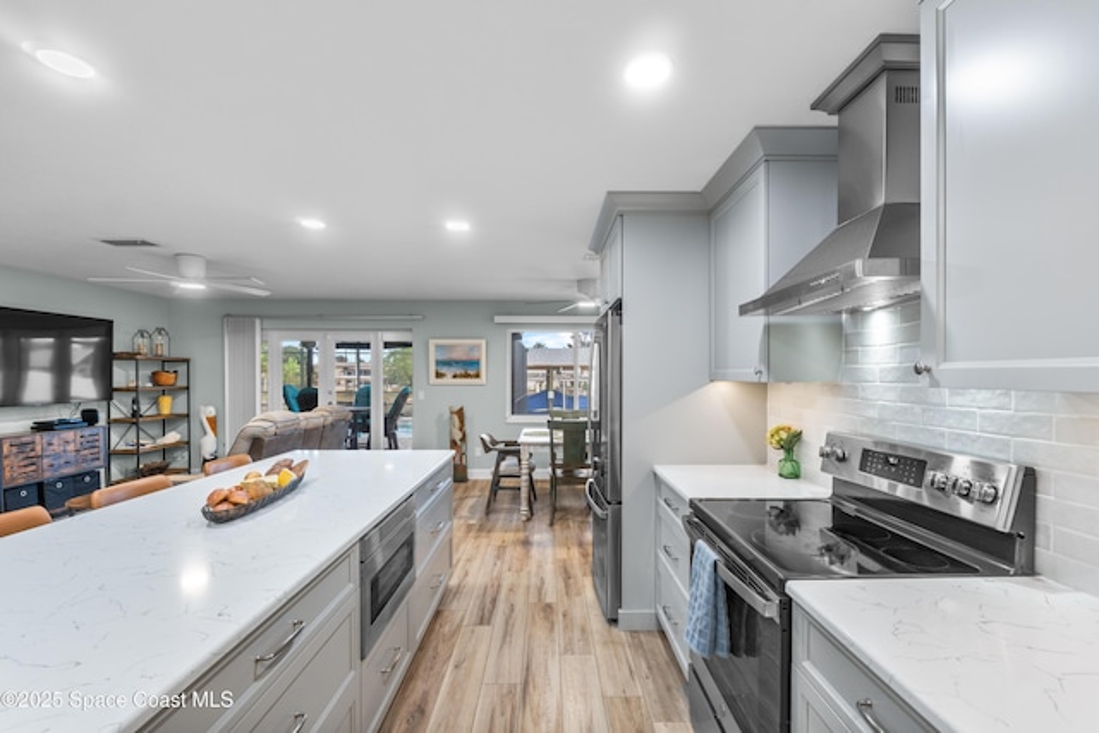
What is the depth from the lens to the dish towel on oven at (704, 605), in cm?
150.1
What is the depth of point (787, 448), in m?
2.242
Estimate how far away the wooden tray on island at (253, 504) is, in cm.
168.5
